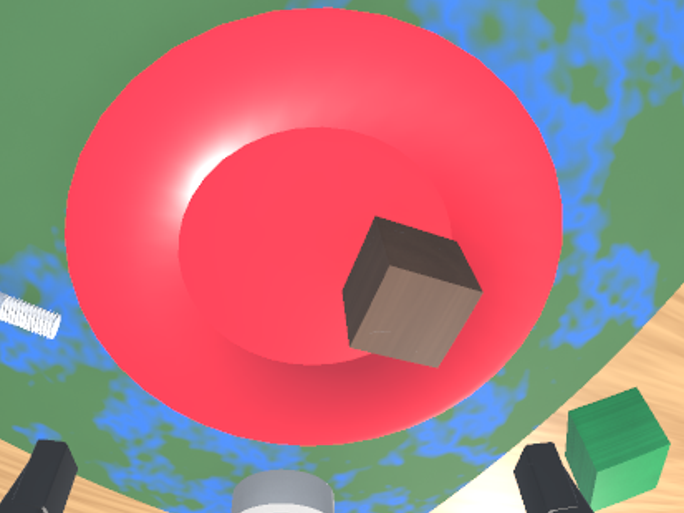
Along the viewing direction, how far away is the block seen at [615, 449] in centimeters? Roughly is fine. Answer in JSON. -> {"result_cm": 20}
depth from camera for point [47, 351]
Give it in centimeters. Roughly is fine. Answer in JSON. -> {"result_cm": 19}
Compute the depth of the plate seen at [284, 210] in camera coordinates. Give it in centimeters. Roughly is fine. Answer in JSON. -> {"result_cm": 16}
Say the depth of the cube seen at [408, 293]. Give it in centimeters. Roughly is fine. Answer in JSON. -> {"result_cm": 14}
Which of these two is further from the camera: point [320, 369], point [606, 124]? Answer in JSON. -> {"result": "point [320, 369]"}
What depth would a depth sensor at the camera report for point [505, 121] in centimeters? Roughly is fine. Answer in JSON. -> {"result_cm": 14}
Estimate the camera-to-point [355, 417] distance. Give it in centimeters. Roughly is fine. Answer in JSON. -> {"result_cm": 20}
